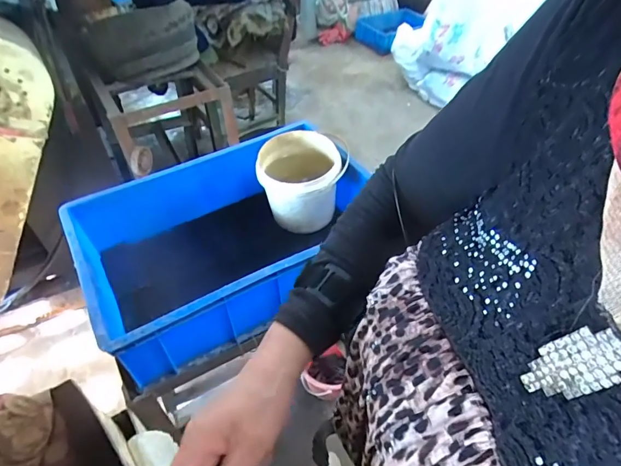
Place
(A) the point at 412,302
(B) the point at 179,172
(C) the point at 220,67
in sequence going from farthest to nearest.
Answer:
(C) the point at 220,67 > (B) the point at 179,172 > (A) the point at 412,302

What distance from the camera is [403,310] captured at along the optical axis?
23.9 centimetres

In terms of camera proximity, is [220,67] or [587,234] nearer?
[587,234]

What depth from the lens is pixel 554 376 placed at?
0.169 m

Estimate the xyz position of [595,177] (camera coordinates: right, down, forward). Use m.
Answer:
(0.122, -0.024, 0.176)

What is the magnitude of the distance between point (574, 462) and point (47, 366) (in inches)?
56.06

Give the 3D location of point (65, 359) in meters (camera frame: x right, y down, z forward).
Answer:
(-0.754, 0.390, 1.264)

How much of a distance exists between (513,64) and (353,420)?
243 millimetres

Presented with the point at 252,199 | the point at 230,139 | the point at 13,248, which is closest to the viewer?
the point at 252,199

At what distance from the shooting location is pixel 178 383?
0.634 metres

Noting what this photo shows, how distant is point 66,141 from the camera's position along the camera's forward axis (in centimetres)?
116.9

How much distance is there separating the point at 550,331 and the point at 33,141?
117.8 centimetres

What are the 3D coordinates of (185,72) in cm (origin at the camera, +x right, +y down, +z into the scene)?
(-43.4, -55.5, 142.0)

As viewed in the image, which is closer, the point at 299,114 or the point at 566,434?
the point at 566,434

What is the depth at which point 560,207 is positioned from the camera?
18.7 centimetres

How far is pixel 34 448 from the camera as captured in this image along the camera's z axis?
1.314 ft

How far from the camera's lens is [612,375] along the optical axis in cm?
15.2

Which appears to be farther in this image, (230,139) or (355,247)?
(230,139)

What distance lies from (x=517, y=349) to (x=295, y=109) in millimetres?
2213

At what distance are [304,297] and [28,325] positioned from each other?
1.441m

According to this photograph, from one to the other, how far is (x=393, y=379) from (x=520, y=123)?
6.30 inches

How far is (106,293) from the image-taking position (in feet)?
2.055

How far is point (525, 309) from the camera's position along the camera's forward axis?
19.0 centimetres
